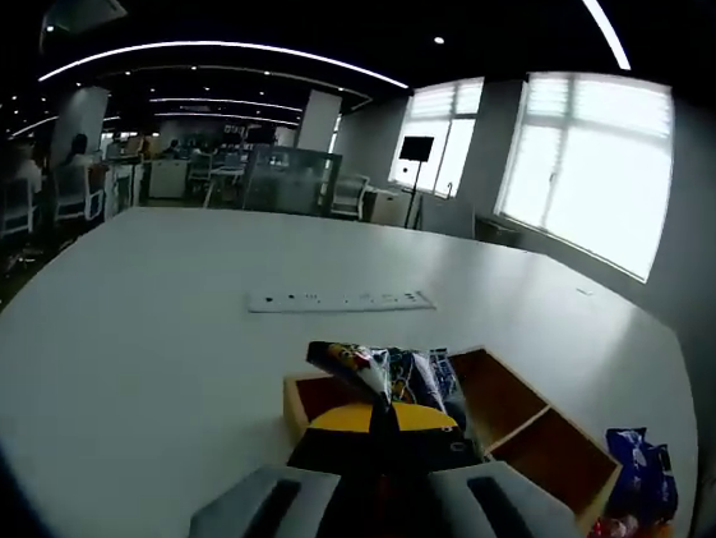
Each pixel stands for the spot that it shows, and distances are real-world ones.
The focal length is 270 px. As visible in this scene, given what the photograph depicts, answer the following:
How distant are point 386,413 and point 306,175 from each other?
1173mm

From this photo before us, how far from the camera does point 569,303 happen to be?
617mm

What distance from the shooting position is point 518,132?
2173 millimetres

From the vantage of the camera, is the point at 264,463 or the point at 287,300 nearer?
the point at 264,463

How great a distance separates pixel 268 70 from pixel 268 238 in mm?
4733

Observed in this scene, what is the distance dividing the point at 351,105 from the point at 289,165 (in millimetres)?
5294

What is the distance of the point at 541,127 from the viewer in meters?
1.92

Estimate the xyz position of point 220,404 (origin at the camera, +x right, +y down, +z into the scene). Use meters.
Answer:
(-0.112, 0.106, 0.173)

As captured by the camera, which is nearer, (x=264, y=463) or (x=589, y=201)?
(x=264, y=463)

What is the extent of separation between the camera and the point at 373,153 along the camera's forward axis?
15.694ft

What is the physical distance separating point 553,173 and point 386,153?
305.6 cm

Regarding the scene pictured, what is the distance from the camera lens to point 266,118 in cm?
524.2

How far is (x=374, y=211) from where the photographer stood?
325.6 cm

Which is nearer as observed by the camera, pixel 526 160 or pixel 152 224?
pixel 152 224

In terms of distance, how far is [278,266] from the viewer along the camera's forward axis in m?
0.46

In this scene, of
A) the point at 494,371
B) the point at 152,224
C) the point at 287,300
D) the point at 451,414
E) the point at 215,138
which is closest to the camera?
the point at 451,414

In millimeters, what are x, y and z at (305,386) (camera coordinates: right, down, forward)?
(-37, 80, 170)

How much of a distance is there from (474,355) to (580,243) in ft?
7.52

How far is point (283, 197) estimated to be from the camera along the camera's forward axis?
1.13m

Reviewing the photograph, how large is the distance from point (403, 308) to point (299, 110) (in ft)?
21.23

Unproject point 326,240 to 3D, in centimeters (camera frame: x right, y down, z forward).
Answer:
(-7.9, -6.9, 65.9)

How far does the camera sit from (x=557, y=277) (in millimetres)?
933

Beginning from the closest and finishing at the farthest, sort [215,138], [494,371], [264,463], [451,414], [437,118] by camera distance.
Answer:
[451,414] → [264,463] → [494,371] → [437,118] → [215,138]
